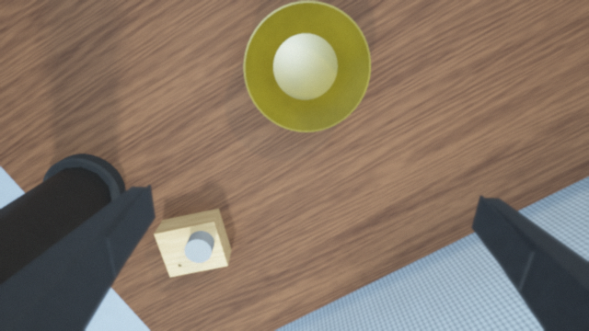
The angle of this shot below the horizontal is 71 deg.
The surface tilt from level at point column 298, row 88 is 0 deg.
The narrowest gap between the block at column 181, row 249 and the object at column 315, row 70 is 14 centimetres.
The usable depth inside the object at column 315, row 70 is 3 centimetres.
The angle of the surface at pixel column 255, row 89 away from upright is 40 deg.
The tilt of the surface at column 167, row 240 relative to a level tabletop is 0 deg.
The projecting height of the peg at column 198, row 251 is 2 centimetres.
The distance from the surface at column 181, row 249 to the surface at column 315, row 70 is 27 centimetres.
